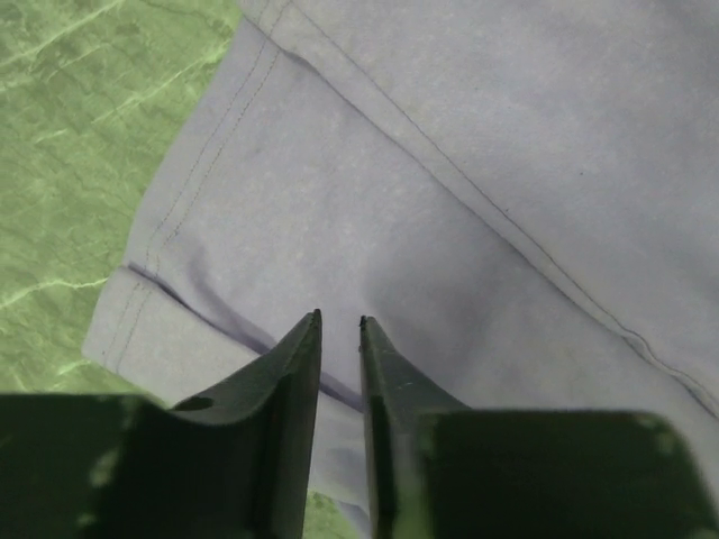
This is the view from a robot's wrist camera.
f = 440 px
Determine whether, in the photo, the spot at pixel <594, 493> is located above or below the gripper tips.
In the photo, the spot at pixel <594, 493> is below the gripper tips.
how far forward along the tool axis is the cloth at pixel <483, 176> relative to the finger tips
0.054 meters along the approach axis.
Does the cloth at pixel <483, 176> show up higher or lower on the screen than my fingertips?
In the photo, the cloth at pixel <483, 176> appears higher than the fingertips.
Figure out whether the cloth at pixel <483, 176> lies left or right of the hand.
I'm going with right.
